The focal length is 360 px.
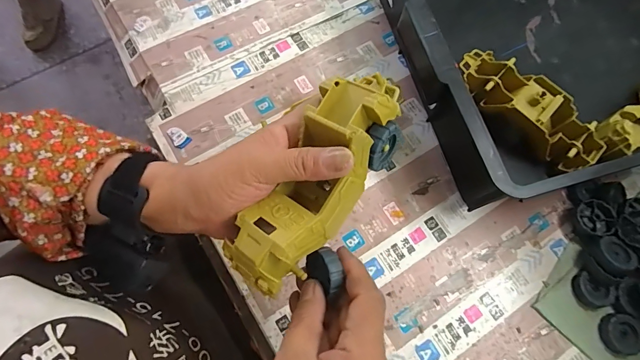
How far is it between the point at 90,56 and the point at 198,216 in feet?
4.43

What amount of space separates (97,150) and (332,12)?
34.6cm

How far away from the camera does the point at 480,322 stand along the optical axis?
367 mm

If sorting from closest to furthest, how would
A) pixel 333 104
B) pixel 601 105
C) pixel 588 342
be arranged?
pixel 333 104, pixel 588 342, pixel 601 105

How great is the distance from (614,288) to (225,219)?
400mm

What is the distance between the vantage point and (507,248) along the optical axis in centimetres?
39.3

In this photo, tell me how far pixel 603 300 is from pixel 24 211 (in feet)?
1.70

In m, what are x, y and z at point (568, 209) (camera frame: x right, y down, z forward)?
(0.286, 0.034, 0.411)

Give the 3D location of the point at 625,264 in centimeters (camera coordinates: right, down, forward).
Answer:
(30.6, 8.5, 35.7)

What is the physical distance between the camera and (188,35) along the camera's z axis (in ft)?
1.50

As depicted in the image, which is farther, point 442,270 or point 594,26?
point 594,26

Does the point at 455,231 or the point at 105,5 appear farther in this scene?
the point at 105,5

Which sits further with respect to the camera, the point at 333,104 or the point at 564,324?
the point at 564,324

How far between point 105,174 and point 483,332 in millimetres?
376

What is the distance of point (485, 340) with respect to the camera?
361 millimetres

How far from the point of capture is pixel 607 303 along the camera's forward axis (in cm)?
36.4

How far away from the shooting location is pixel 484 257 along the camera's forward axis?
0.39m

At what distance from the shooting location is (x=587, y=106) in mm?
455

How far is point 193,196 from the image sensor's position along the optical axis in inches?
9.64

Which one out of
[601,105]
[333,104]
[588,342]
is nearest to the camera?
[333,104]

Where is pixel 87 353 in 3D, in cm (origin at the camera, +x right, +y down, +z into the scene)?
(-15.3, 11.4, 23.5)

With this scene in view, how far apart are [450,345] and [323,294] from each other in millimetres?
184

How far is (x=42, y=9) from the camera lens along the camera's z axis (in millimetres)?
1258
